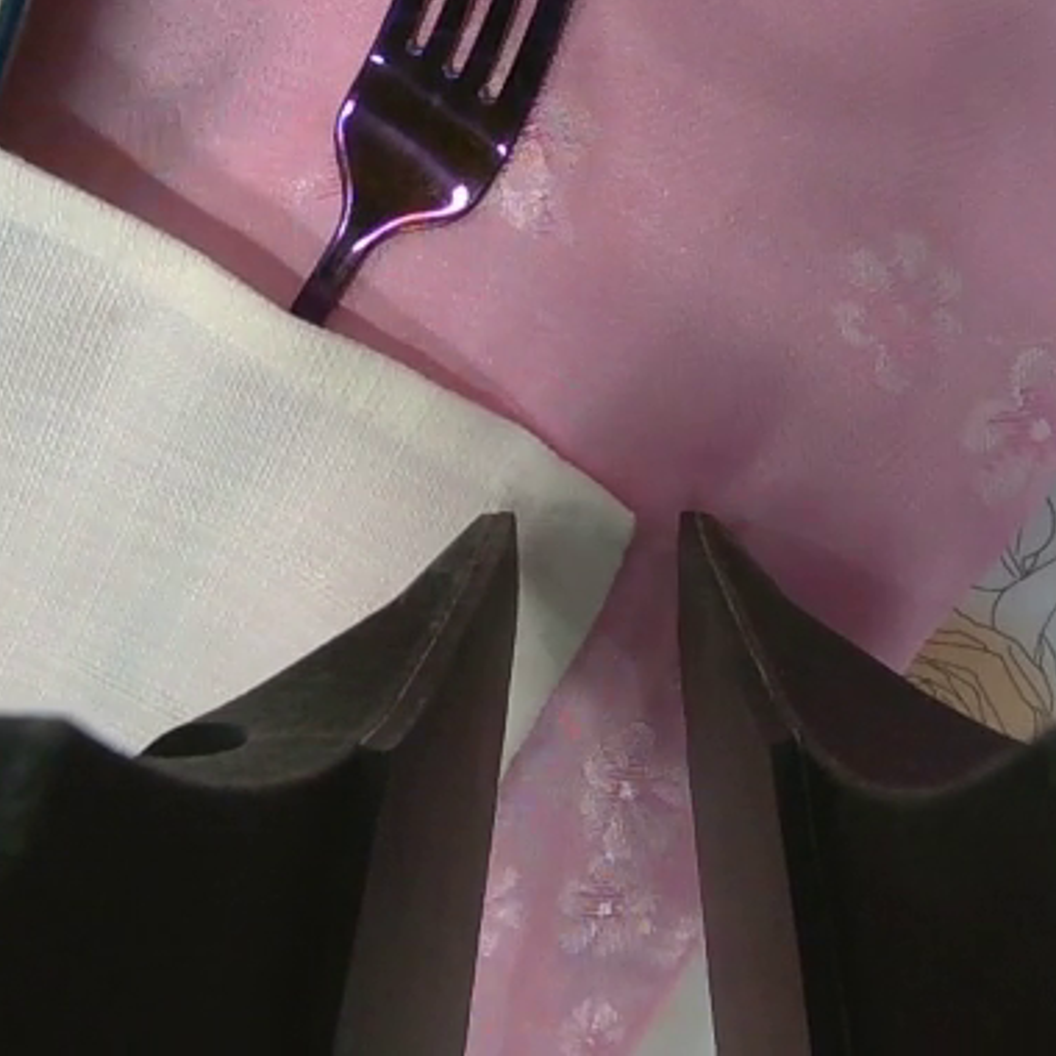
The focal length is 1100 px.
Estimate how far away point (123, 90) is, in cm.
15.6
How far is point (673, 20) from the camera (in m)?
0.133
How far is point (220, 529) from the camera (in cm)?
16.8
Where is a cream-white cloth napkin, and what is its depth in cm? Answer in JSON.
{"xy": [37, 465], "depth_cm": 16.9}
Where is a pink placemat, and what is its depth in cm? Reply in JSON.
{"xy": [965, 15], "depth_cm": 12.3}
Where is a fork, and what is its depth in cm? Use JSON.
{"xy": [426, 132], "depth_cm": 14.6}
